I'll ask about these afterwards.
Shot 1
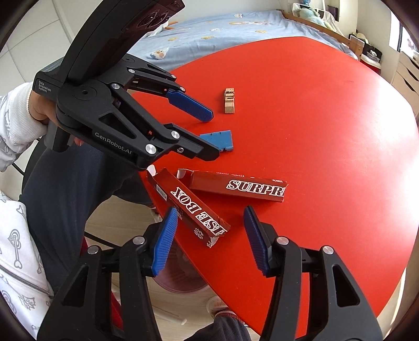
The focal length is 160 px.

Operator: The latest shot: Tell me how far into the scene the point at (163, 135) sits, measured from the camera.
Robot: ~4.1 inches.
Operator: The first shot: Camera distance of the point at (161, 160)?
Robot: ~6.7 inches.
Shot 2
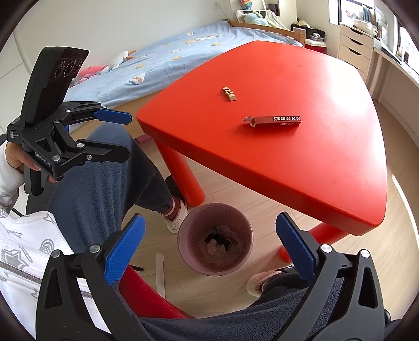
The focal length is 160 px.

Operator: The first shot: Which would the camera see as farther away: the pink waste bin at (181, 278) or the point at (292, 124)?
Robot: The pink waste bin at (181, 278).
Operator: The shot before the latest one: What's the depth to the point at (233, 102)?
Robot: ~7.6 inches.
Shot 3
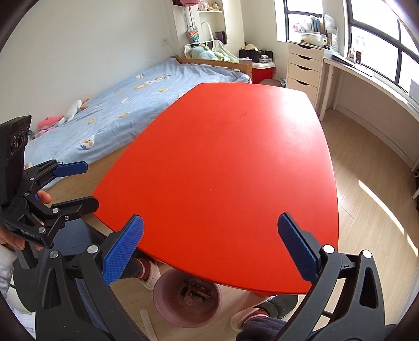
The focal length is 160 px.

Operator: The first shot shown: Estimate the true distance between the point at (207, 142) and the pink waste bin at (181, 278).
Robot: ~18.6 inches.
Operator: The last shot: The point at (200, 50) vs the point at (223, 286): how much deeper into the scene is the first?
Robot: ~29.4 inches.
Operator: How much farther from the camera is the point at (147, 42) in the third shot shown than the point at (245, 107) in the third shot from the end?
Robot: 41.1 inches.
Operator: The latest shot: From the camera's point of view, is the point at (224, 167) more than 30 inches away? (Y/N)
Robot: N.
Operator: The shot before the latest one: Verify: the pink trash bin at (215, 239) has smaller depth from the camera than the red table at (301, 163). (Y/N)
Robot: N.
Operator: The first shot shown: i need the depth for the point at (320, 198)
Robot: ~4.8 inches.
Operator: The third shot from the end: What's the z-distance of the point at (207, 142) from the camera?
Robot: ~5.2 inches.
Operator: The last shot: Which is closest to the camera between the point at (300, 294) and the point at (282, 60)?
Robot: The point at (300, 294).
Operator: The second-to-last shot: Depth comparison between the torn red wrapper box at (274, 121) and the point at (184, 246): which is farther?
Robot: The point at (184, 246).
